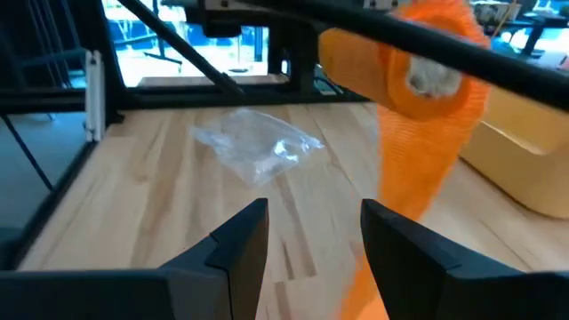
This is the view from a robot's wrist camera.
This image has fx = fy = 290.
Prompt: whats closer to the camera the surface at (128, 241) or the surface at (84, 101)
Response: That's the surface at (128, 241).

Prompt: whats closer to the camera the surface at (63, 29) or the surface at (28, 224)
Response: That's the surface at (28, 224).

Prompt: whats closer to the camera the surface at (76, 263) or the surface at (183, 267)
Response: That's the surface at (183, 267).

Prompt: Tell me the distance between the camera and the surface at (187, 158).
Response: 16.5 in from the camera.

Prompt: I want to know how far the surface at (187, 158) is from the surface at (84, 101).
Response: About 10.6 in.

Prompt: How far is the surface at (76, 263) located from the surface at (183, 267)?
Response: About 11.3 in.

Prompt: What is the true 3D distance from the surface at (28, 224) to the surface at (128, 241)?
Response: About 4.4 in, straight-line.

